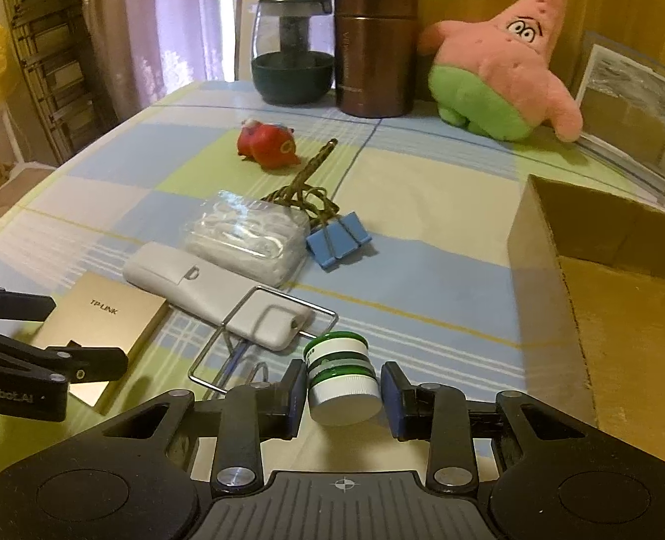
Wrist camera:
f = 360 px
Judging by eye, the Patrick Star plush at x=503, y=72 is 34 cm from the camera.
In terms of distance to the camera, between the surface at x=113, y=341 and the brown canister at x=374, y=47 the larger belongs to the brown canister at x=374, y=47.
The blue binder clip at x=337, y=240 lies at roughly 25 cm from the camera.
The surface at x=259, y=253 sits 24 cm from the camera.
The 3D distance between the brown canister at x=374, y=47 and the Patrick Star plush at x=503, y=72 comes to 16 cm.
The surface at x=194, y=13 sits 125 cm from the camera.
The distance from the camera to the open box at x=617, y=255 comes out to 24 cm.
